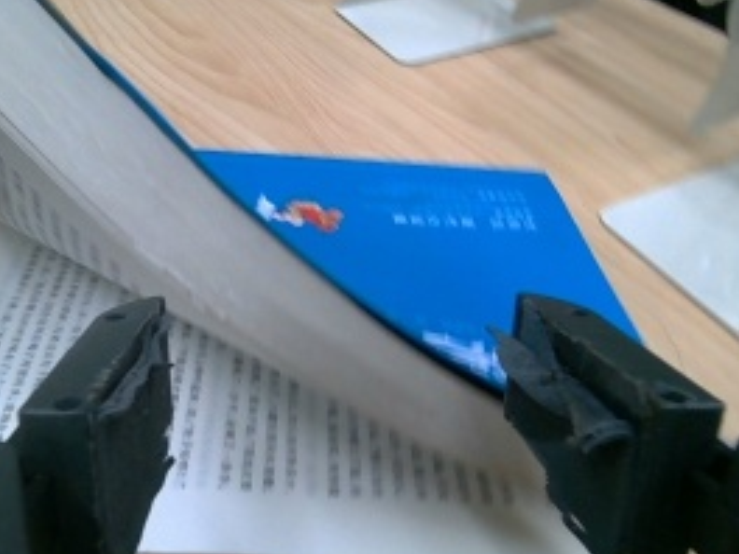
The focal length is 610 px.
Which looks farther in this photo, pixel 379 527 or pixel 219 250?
pixel 379 527

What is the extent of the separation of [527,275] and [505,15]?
0.303m

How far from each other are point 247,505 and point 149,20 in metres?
0.346

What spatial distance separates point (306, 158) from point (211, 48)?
0.550ft

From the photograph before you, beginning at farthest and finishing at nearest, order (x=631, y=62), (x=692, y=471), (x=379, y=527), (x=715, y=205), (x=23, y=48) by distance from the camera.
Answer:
(x=631, y=62) → (x=715, y=205) → (x=379, y=527) → (x=23, y=48) → (x=692, y=471)

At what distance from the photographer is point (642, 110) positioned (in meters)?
0.389

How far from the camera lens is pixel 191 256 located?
0.466 ft

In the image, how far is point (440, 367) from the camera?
5.66 inches

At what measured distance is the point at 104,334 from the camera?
0.274 feet

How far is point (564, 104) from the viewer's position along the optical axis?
1.254 ft

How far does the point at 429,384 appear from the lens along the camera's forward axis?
14.4 centimetres

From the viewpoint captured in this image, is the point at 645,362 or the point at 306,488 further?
the point at 306,488

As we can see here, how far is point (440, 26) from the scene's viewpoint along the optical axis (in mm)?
432

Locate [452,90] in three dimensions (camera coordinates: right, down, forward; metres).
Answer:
(0.048, -0.112, 0.379)

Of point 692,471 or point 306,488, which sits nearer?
point 692,471

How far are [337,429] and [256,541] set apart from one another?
0.141ft

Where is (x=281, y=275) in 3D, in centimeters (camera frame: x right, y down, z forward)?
(-2.1, 0.0, 14.2)

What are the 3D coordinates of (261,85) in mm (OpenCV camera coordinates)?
(-64, -113, 357)

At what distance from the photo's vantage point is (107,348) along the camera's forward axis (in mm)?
79

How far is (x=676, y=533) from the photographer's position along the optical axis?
7.6cm

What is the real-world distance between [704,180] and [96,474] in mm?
354

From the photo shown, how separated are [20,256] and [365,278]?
138 mm

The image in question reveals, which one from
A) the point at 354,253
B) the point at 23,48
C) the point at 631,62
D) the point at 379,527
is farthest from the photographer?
the point at 631,62
